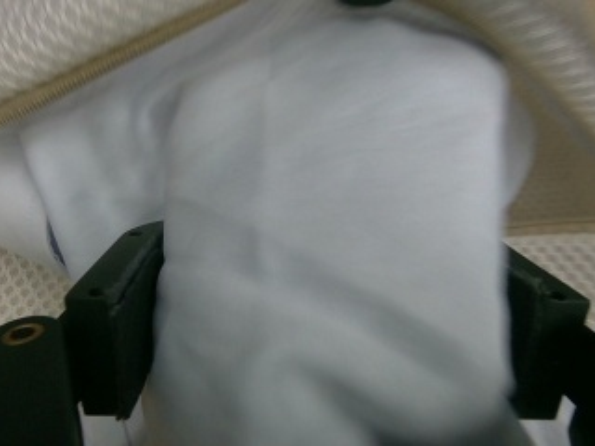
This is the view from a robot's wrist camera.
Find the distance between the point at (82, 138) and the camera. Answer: 9.4 centimeters
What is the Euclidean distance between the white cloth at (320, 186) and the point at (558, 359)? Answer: 4.7 centimeters
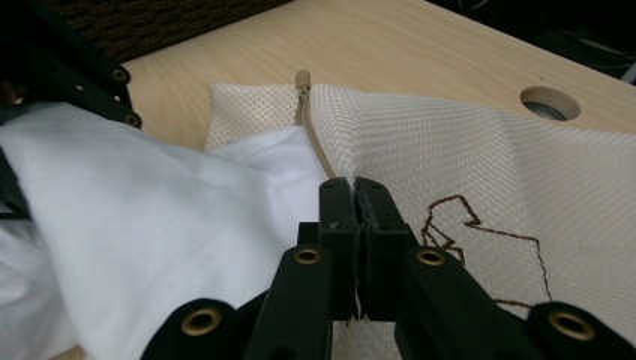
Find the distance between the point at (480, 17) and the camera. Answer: 145.4 centimeters
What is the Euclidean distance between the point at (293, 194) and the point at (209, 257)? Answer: 5.7 centimeters
